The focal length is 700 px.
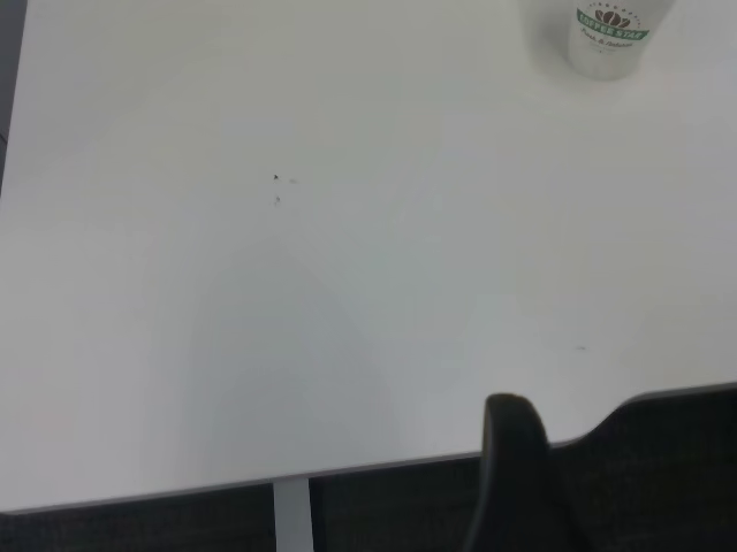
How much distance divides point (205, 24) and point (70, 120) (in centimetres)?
14.8

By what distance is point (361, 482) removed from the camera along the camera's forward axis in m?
1.27

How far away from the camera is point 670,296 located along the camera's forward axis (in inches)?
20.54

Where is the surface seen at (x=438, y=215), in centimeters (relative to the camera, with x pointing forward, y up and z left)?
(55.7, 5.5, -4.9)

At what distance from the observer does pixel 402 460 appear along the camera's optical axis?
18.92 inches

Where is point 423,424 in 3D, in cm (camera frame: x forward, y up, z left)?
(48.8, -9.8, -3.2)

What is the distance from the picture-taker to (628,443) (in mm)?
1302

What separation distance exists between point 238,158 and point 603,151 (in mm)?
299

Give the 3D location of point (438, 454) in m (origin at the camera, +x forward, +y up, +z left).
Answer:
(0.481, -0.116, -0.042)

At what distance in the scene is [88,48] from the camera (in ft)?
2.10

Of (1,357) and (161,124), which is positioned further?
(161,124)

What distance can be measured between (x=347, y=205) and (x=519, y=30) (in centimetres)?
23.3

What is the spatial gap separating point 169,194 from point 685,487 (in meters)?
1.09

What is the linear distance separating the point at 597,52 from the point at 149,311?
16.17 inches

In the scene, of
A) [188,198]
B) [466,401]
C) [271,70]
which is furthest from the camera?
[271,70]

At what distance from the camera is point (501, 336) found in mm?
513

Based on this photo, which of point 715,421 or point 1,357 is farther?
point 715,421

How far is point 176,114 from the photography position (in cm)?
60.6

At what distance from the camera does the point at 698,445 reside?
1298 mm

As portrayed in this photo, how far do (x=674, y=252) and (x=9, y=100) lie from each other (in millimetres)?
566

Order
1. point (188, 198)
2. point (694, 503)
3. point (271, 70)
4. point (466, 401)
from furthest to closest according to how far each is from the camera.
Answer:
point (694, 503)
point (271, 70)
point (188, 198)
point (466, 401)

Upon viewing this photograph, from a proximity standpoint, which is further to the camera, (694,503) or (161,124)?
(694,503)

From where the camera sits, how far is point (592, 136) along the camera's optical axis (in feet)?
1.91
